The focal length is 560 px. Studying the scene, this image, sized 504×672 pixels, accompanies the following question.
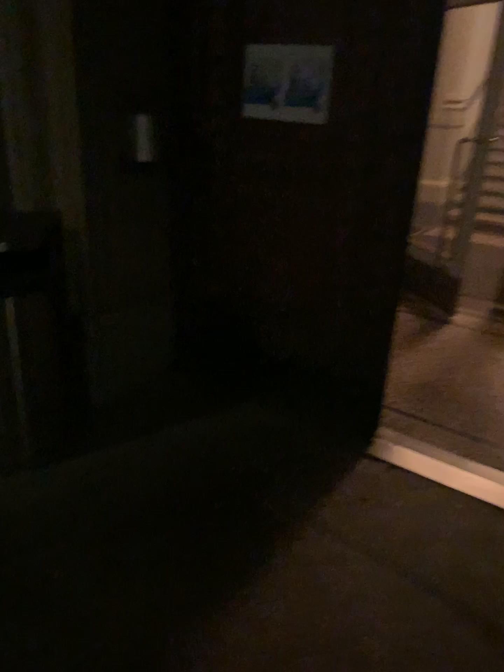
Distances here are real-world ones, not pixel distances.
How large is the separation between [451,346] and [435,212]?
962mm

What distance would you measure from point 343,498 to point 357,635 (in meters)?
0.63

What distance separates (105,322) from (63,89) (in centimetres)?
110

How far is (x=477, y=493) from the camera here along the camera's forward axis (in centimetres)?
236

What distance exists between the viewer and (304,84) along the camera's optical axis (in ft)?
7.64

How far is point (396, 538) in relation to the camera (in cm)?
212

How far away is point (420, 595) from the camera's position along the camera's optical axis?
1.89 meters

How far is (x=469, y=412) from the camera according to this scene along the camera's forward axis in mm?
3045

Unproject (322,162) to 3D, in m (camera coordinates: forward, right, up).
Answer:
(2.39, 0.31, 0.71)

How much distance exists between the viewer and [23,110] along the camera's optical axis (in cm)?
237

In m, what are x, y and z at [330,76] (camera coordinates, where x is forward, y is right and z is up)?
(2.25, 0.32, 1.02)

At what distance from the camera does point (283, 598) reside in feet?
6.07

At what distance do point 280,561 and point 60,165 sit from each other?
1.85 meters

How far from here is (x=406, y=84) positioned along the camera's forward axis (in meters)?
2.08

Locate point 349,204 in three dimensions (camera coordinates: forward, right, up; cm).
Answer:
(237, 42, 52)

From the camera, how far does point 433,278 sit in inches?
162
